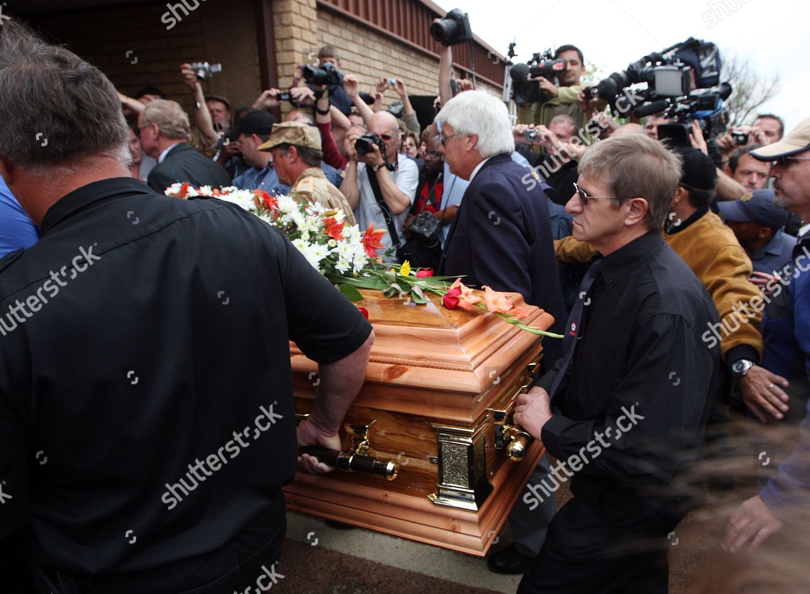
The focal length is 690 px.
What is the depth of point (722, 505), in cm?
77.6
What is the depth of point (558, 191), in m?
2.514
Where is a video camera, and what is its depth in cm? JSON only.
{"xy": [661, 76], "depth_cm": 245.6}
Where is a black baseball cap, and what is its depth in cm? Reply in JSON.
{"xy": [755, 209], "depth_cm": 219.7}
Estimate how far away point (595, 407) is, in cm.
144.2
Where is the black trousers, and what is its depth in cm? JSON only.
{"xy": [605, 547], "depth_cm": 140.9}
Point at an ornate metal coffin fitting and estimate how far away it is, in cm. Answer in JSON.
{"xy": [461, 467], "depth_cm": 137.6}
